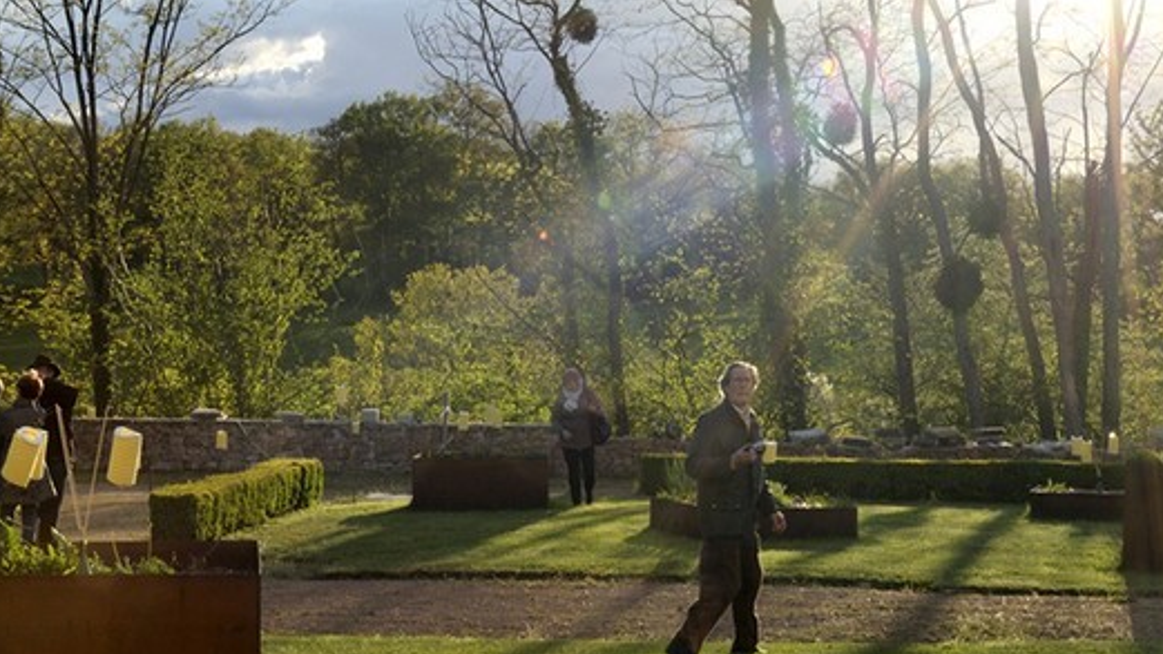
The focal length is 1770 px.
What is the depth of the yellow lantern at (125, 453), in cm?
649.2
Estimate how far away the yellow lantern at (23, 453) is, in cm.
594.9
